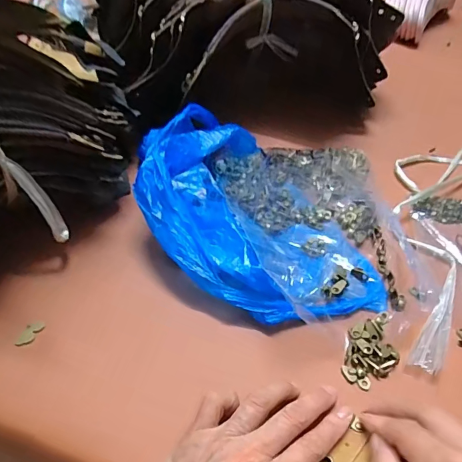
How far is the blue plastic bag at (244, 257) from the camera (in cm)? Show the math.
Edge pixels: (185, 107), (378, 313)
Real span ~ 24.4 cm
Apparent span = sqrt((378 - 185)**2 + (313 - 107)**2) = 282 px
Focal length ~ 420 px
Distance = focal length * real span / apparent span = 420 * 24.4 / 282 = 36.3 cm
